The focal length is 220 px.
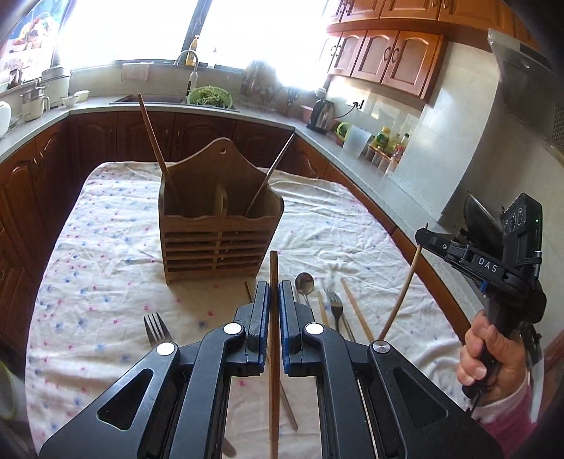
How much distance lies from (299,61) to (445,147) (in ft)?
5.01

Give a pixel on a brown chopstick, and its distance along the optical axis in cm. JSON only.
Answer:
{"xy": [274, 350], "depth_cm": 10.8}

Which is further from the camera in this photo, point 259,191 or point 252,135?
point 252,135

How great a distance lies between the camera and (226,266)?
0.30 metres

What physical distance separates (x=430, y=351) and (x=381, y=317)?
0.14 m

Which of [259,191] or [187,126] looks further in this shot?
[187,126]

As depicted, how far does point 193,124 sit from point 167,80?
2.088 feet

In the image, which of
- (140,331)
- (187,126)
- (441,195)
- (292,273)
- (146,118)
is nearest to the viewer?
(146,118)

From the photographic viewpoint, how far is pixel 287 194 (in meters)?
0.58

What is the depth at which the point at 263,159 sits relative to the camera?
1.33 meters

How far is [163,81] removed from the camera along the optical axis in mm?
1181

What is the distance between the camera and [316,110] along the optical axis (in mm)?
1237

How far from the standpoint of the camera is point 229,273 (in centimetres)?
30.7

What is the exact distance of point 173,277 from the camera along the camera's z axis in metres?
0.27

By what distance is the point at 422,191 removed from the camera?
797 millimetres

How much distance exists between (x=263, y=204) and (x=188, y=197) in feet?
0.33

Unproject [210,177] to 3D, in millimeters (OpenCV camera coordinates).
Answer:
(-76, -68, 261)

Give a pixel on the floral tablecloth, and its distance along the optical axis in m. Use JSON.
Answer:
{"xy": [106, 282], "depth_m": 0.233}

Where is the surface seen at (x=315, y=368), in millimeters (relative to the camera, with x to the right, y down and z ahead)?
(15, 45, 60)
